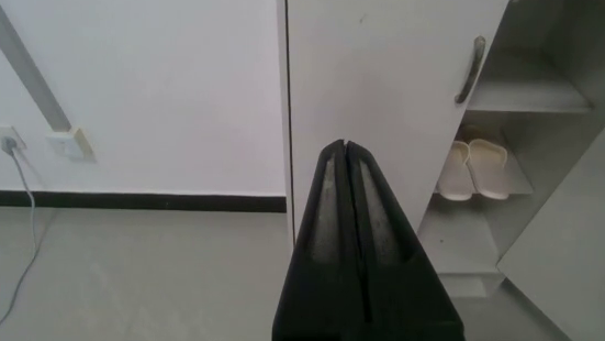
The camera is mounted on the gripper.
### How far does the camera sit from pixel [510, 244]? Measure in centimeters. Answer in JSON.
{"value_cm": 80.9}

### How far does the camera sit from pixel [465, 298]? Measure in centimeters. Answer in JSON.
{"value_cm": 95.1}

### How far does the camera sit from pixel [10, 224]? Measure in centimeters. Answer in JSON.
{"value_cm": 110.9}

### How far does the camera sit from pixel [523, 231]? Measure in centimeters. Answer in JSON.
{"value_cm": 73.8}

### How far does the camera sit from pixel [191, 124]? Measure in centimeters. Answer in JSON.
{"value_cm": 89.7}

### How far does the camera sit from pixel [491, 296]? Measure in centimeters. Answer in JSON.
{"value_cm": 95.2}

